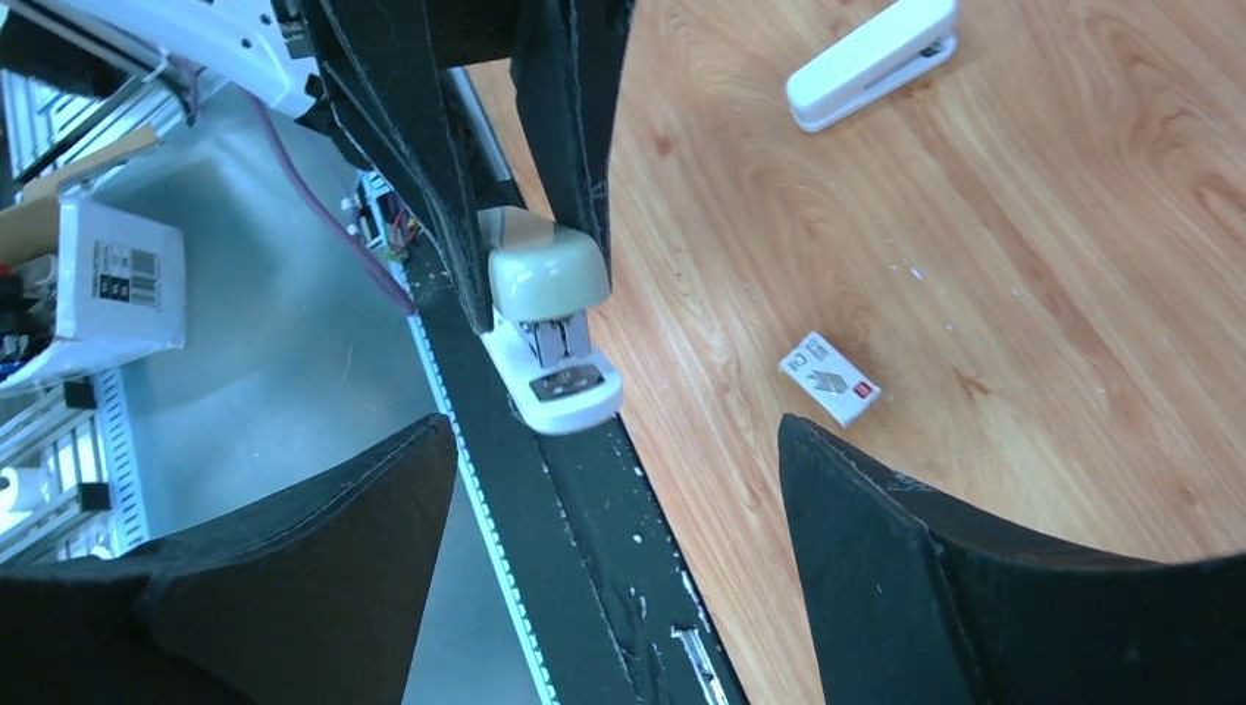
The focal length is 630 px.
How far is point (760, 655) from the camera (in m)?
0.382
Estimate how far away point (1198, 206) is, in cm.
34.1
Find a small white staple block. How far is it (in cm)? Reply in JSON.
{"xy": [816, 366], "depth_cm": 38.1}
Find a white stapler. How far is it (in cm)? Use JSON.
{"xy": [901, 43], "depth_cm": 36.8}
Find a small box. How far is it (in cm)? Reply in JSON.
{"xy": [118, 253], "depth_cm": 56.2}
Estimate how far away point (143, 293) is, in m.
0.575
